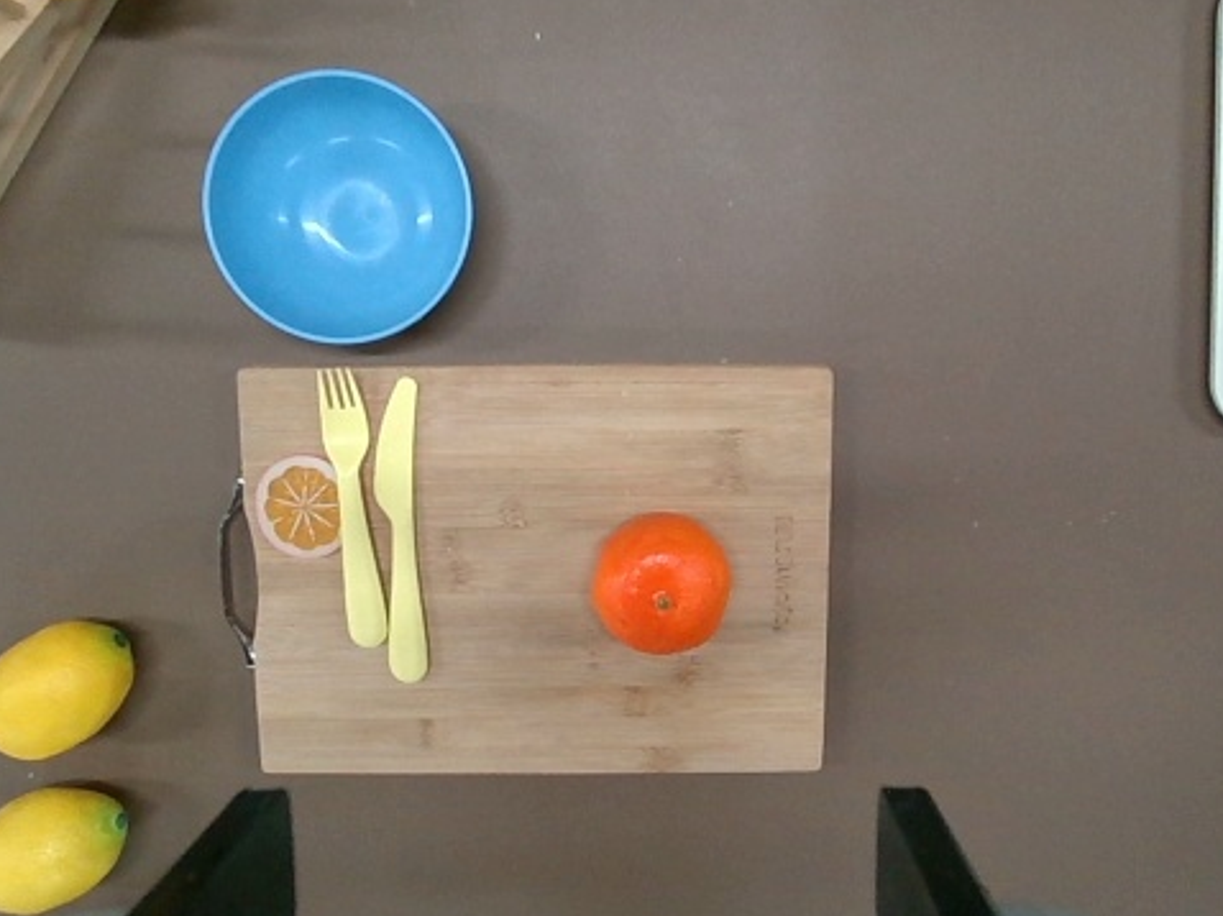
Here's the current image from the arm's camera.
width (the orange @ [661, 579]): 7.0 cm.
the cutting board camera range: 55.3 cm.
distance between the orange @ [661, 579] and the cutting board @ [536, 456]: 10.5 cm.
